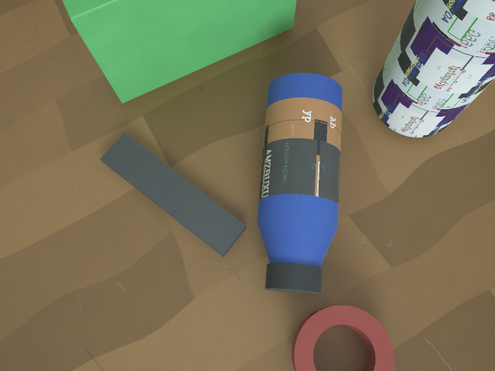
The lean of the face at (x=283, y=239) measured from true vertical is 57 degrees.
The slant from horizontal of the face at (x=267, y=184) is 55 degrees.
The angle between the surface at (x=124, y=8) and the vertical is 0 degrees.
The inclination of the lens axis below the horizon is 74 degrees.
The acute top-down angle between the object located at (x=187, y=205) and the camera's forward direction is 49 degrees.
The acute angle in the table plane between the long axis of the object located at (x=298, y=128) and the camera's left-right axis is 85 degrees.
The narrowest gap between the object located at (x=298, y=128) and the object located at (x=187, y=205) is 1 centimetre.
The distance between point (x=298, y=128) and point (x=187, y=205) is 8 centimetres.
